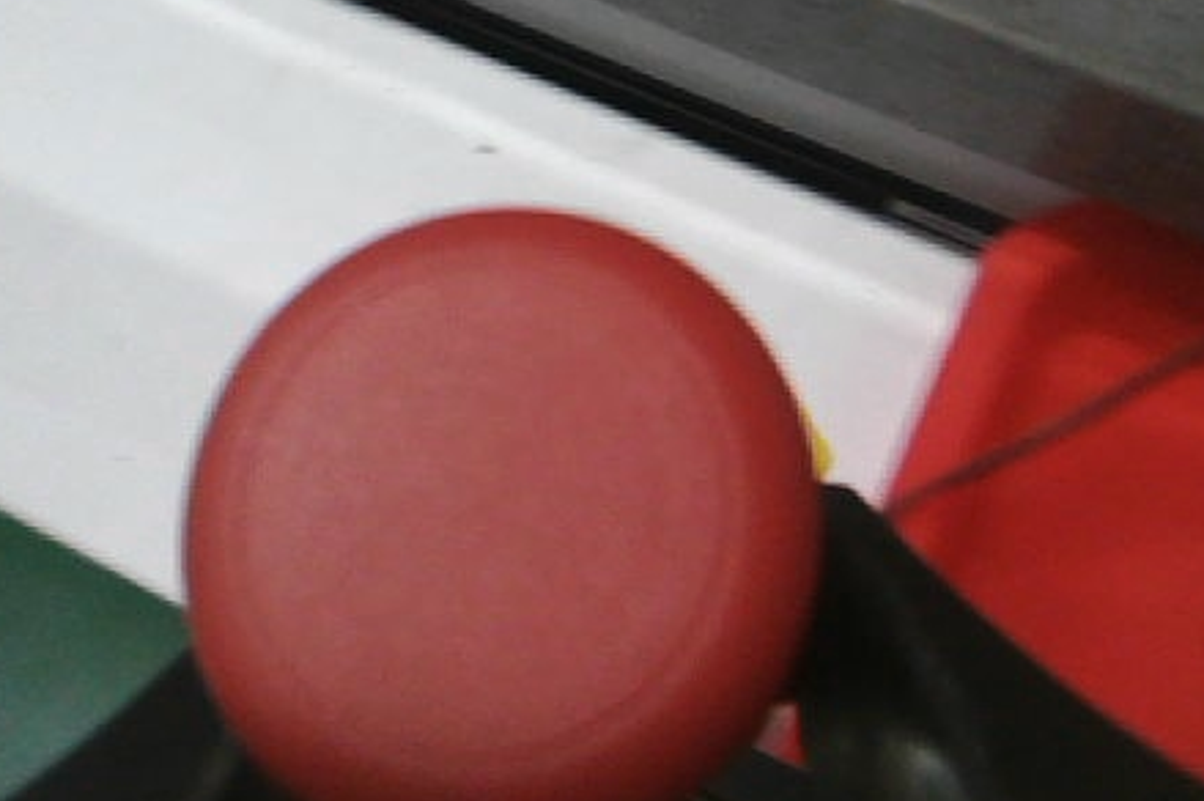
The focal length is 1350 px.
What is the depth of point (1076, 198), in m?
0.318
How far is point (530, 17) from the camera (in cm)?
37.4
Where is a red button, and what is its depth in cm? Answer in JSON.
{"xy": [506, 517], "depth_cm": 7.8}
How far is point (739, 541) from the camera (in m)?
0.078
